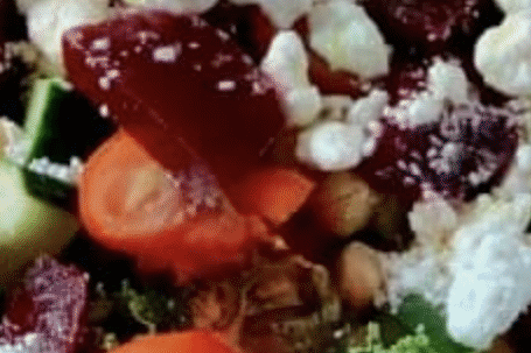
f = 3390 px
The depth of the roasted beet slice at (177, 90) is 515 mm.
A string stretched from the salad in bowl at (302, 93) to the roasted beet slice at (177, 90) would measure 20 mm.
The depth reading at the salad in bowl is 521 mm.
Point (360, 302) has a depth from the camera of 516 mm.
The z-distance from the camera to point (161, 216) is 507 mm.
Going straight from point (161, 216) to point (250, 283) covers 20 mm.
